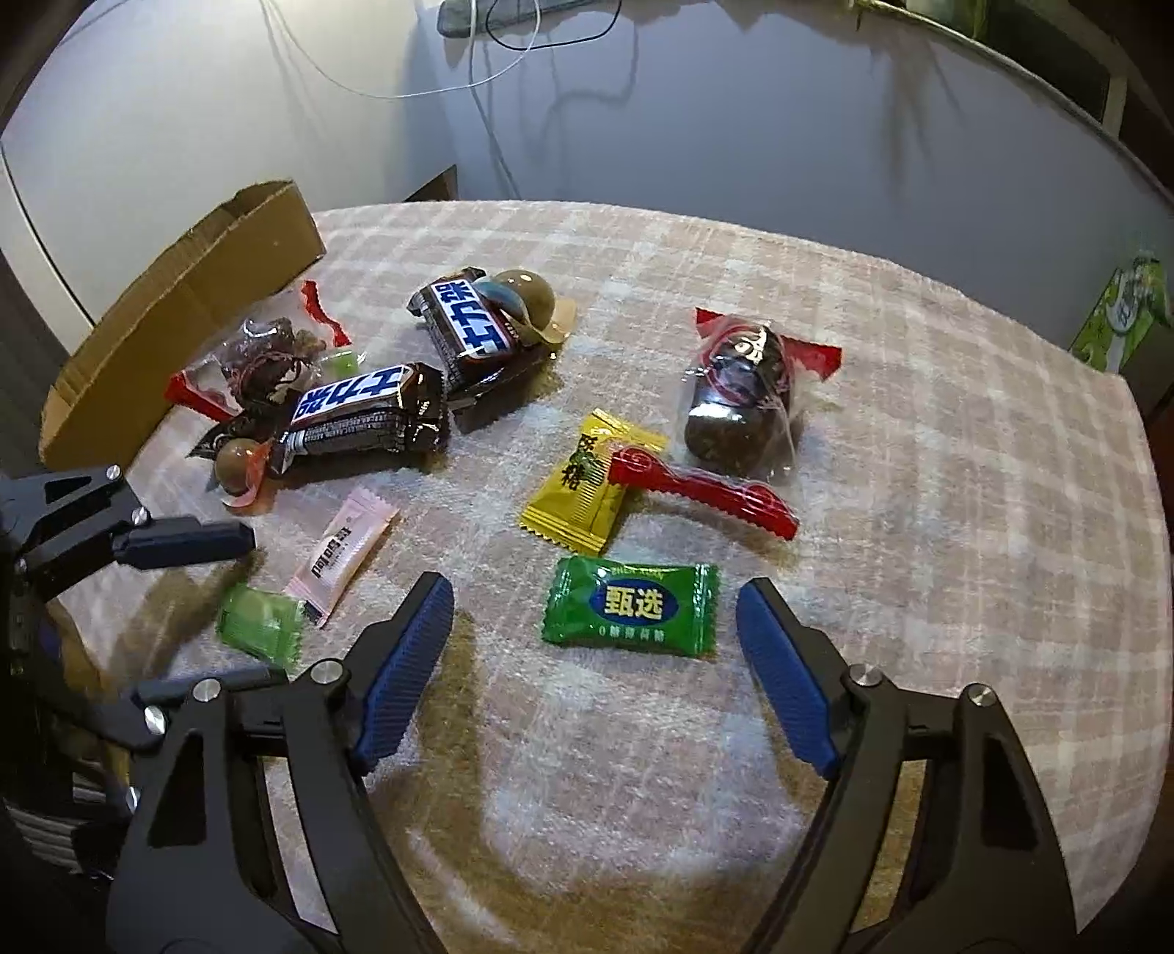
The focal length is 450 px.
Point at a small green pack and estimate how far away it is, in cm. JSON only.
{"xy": [601, 601], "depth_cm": 11.8}
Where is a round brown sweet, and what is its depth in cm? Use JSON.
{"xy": [234, 455], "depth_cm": 14.7}
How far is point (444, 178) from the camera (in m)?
0.67
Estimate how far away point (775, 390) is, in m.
0.12
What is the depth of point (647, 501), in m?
0.14
